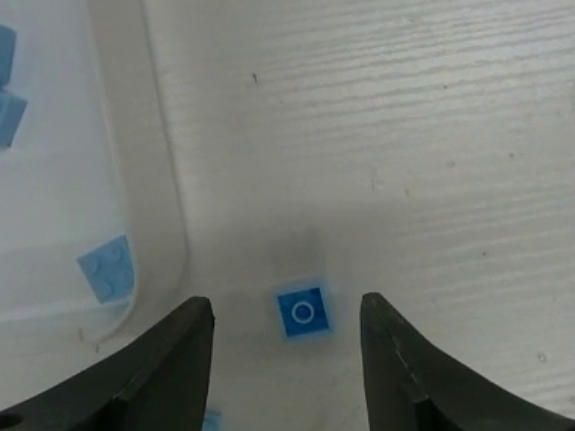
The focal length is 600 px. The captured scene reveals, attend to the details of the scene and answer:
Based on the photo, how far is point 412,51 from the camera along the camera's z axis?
175 mm

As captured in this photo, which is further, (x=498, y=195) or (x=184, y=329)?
(x=498, y=195)

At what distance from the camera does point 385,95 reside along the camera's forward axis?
177 millimetres

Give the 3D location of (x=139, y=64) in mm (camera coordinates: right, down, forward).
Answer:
(-44, -45, 178)

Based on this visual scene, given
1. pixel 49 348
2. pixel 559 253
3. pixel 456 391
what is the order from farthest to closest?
1. pixel 559 253
2. pixel 49 348
3. pixel 456 391

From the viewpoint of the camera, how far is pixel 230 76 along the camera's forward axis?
0.595ft

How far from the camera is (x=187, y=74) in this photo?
18.3 centimetres

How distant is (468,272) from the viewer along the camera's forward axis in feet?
0.59

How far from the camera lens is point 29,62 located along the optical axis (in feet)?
0.61

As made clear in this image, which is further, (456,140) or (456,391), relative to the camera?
(456,140)

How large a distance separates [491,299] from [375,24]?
0.09 meters

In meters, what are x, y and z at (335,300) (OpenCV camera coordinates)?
(0.015, 0.027, 0.185)

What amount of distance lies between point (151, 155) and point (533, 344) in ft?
0.42

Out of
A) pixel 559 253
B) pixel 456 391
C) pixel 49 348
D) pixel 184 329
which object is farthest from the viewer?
pixel 559 253

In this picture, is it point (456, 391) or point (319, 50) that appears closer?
point (456, 391)

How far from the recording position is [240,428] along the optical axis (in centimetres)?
19.2

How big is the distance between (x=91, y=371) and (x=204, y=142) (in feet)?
0.33

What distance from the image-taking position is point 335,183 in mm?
181

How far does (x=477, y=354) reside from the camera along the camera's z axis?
181 mm

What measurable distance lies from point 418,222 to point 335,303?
0.117 feet

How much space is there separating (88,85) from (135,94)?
1.9cm

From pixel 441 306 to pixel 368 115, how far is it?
0.06 meters

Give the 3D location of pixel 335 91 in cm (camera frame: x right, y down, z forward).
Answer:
(1.4, -3.7, 17.9)
